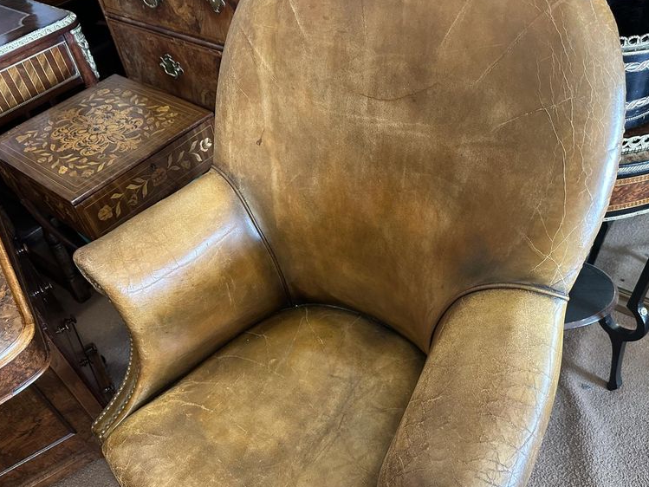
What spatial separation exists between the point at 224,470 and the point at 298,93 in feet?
2.11

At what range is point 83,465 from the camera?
59.9 inches

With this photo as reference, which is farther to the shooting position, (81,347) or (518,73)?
(81,347)

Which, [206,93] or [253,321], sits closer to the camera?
[253,321]

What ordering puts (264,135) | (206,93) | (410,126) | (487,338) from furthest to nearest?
(206,93)
(264,135)
(410,126)
(487,338)

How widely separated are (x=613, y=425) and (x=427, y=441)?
107 cm

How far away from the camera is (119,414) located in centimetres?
100

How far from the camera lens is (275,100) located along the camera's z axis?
3.25 feet

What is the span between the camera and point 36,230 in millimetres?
1969

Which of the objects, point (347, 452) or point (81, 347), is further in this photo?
point (81, 347)

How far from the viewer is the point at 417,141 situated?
85cm

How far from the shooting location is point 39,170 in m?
1.53

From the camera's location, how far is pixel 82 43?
190cm

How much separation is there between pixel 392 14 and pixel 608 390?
4.09 feet

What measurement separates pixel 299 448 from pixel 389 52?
64 centimetres

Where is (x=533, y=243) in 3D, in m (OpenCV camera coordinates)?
(0.29, 0.00, 0.75)

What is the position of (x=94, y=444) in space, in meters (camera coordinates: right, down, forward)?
(-0.62, 0.54, 1.47)

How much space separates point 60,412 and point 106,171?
63cm

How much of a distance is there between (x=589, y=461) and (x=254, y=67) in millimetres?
1247

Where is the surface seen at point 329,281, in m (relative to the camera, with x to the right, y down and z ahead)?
(0.01, 0.08, 1.10)

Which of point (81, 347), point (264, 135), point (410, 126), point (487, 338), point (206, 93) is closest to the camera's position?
point (487, 338)

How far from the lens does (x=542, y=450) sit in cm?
141

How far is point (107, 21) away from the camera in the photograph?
2.06 meters
